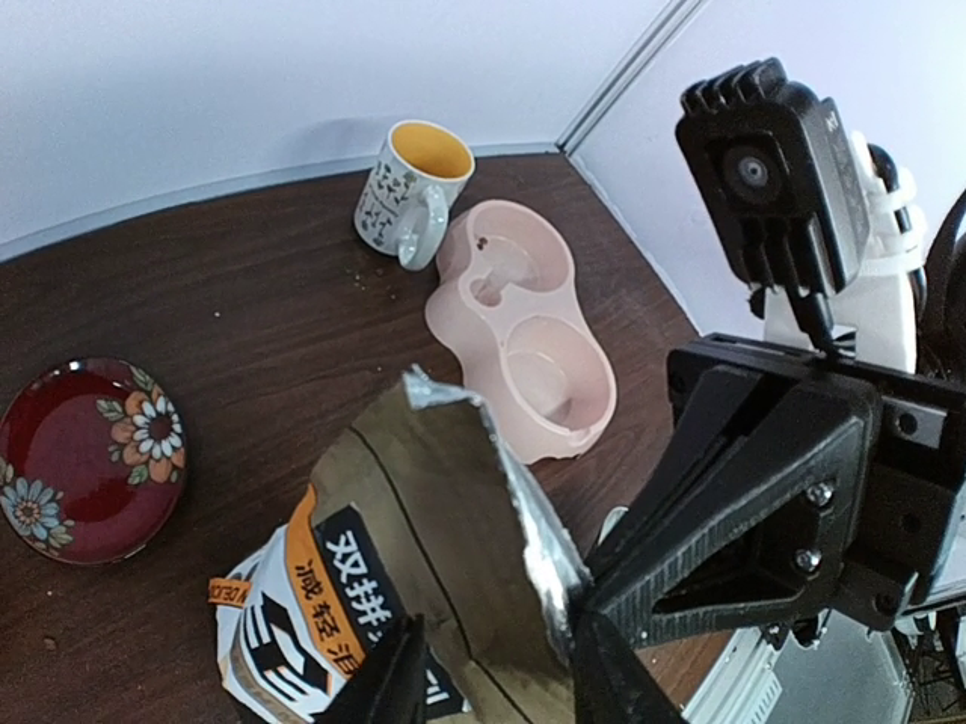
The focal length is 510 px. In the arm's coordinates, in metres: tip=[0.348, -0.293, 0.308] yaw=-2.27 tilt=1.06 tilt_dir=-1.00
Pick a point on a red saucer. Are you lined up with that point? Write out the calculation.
Red saucer: at (92, 436)
Where the gripper would land, going straight down: (501, 640)
Offset right in the picture ≈ -0.193 m
Offset up in the picture ≈ 0.112 m
Picture right, in the arm's axes = (cos(yaw), sin(yaw)) = (cos(-2.27), sin(-2.27)) = (-0.644, -0.765)
Picture up, in the arm's axes = (-sin(yaw), cos(yaw)) = (0.765, -0.644)
Move = offset right × picture right + offset up × picture up = -0.193 × (-0.644, -0.765) + 0.112 × (0.765, -0.644) = (0.210, 0.076) m
Target = tip + move = (0.348, -0.293) + (0.210, 0.076) = (0.558, -0.217) m
Length of the move = √(0.210² + 0.076²) = 0.223 m
Lined up (within 0.02 m)? 0.223 ≥ 0.02, so no
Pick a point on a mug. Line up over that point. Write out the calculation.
Mug: at (424, 192)
Where the gripper would land, going straight down: (501, 640)
Offset right in the picture ≈ 0.017 m (measured in the arm's xy plane; from this camera angle, the point appears left of the landing spot)
Offset up in the picture ≈ 0.361 m
Picture right, in the arm's axes = (cos(yaw), sin(yaw)) = (cos(-2.27), sin(-2.27)) = (-0.644, -0.765)
Picture up, in the arm's axes = (-sin(yaw), cos(yaw)) = (0.765, -0.644)
Move = offset right × picture right + offset up × picture up = 0.017 × (-0.644, -0.765) + 0.361 × (0.765, -0.644) = (0.265, -0.245) m
Target = tip + move = (0.348, -0.293) + (0.265, -0.245) = (0.613, -0.538) m
Length of the move = √(0.265² + (-0.245)²) = 0.361 m
Already lined up (within 0.02 m)? 0.361 ≥ 0.02, so no
